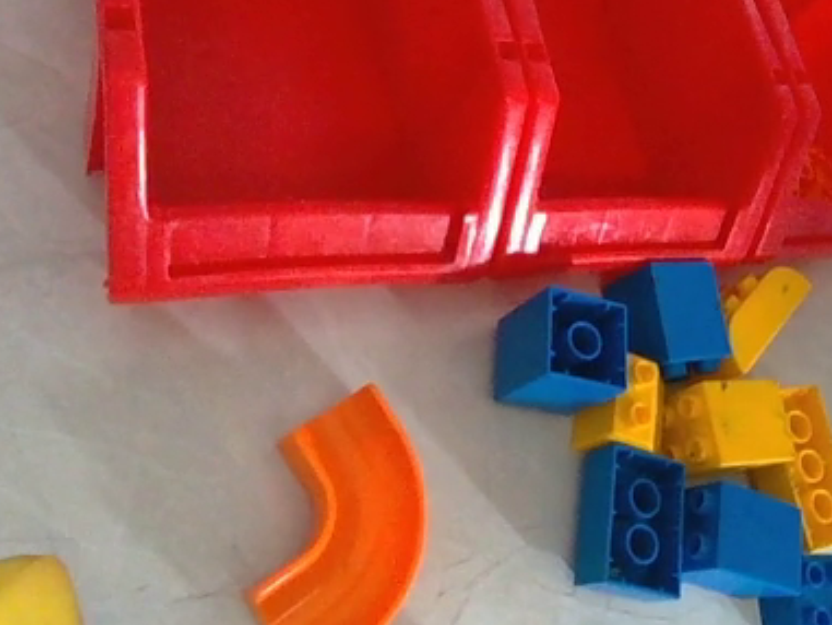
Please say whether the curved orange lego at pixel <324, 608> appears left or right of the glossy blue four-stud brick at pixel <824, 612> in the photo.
left

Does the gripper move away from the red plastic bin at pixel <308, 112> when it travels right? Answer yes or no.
yes

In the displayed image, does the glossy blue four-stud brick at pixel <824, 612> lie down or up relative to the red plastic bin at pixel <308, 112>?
down

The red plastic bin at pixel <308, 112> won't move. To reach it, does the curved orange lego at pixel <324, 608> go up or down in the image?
up

